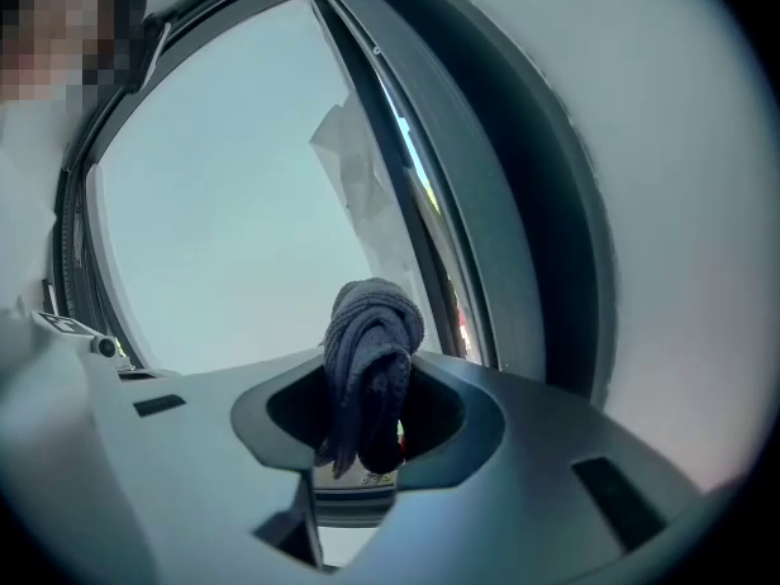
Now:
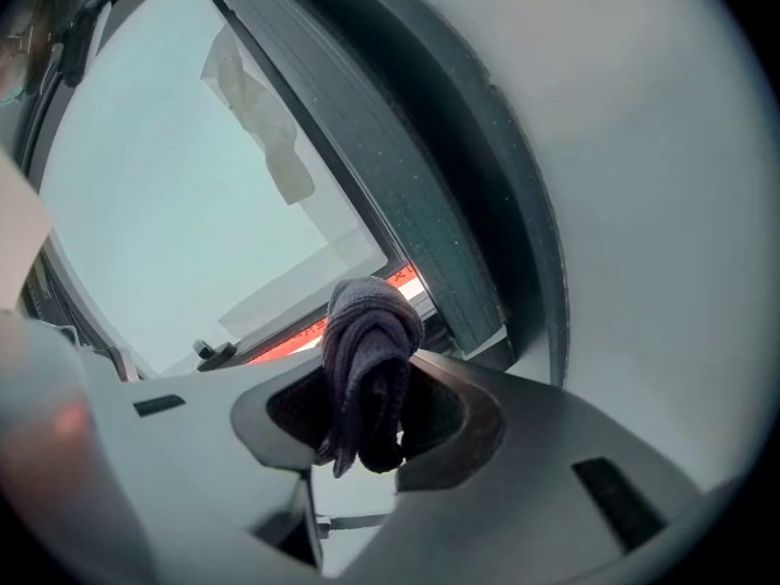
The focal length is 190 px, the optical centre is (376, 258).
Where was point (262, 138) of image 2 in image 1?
[378, 261]
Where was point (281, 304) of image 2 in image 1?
hidden
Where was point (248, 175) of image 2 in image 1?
[339, 266]
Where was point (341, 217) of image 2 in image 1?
hidden
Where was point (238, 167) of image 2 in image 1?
[331, 255]
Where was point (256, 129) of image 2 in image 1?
[371, 244]
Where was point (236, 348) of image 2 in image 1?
hidden
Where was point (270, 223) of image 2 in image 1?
hidden
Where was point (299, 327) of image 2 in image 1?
hidden
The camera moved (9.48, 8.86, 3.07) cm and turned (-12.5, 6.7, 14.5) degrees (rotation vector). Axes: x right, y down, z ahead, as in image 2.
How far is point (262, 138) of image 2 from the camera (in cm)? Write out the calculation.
Match in image 1: (378, 261)
Lens distortion: too large to triangulate
Depth: about 16.5 cm
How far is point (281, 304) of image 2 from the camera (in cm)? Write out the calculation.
Match in image 1: hidden, so can't triangulate
Depth: about 30.3 cm
